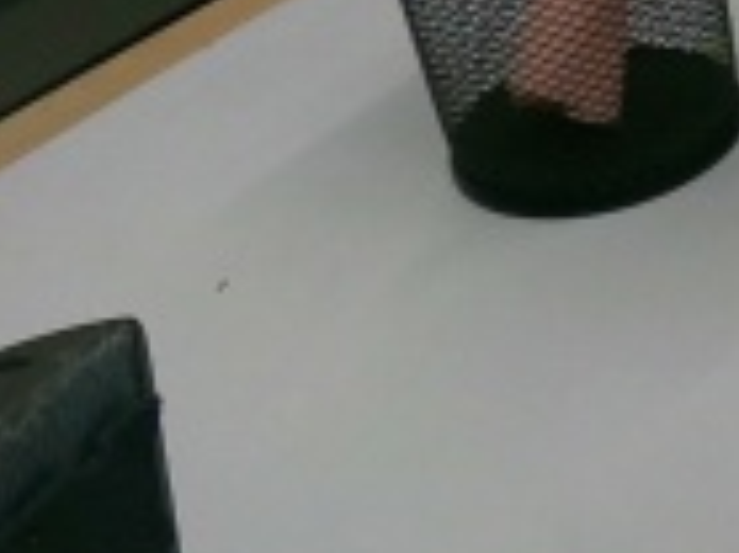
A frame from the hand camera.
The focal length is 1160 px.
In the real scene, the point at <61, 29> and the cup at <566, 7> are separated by 68.0 inches, point to point.
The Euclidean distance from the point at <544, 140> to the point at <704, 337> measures 2.9 inches.
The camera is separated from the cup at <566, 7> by 10.5 inches.
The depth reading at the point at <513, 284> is 11.0 inches.
